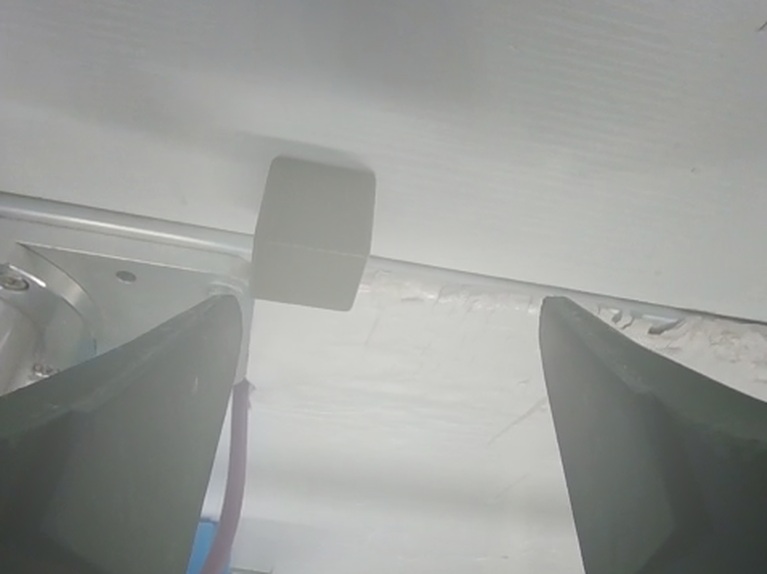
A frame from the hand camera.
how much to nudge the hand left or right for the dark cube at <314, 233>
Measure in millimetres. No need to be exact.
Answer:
18 mm to the left
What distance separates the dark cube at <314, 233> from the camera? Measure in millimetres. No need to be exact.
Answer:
around 158 mm
